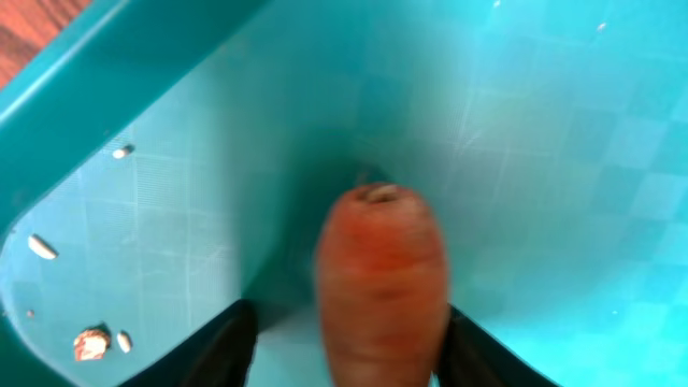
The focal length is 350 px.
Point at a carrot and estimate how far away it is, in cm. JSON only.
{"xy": [383, 305], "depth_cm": 7.1}
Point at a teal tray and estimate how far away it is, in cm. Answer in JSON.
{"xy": [505, 102], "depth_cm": 8.1}
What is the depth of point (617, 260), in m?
0.096
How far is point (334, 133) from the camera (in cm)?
8.1
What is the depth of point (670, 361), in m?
0.109
